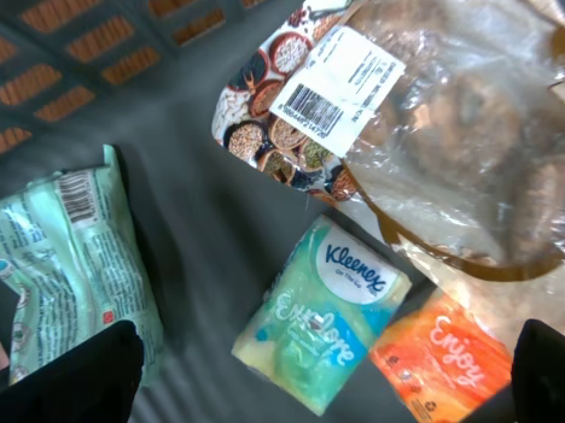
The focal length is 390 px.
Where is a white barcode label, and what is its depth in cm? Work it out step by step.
Position in the image: (331, 97)
Endpoints: (306, 134), (369, 41)
Size in pixels = √((369 − 306)² + (134 − 41)²) = 112 px
Actual size ≈ 4.9 cm
Distance from the camera = focal length × actual size / size in pixels = 390 × 4.9 / 112 = 17.1 cm
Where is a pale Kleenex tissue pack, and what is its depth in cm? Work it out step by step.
Position in the image: (333, 298)
Endpoints: (274, 381), (368, 248)
Size in pixels = √((368 − 274)² + (381 − 248)²) = 163 px
Actual size ≈ 7.3 cm
Distance from the camera = focal length × actual size / size in pixels = 390 × 7.3 / 163 = 17.5 cm
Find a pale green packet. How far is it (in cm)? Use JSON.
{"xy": [50, 236], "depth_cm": 18.1}
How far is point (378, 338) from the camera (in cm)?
17.7
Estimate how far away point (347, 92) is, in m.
0.170
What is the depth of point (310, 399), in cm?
17.2
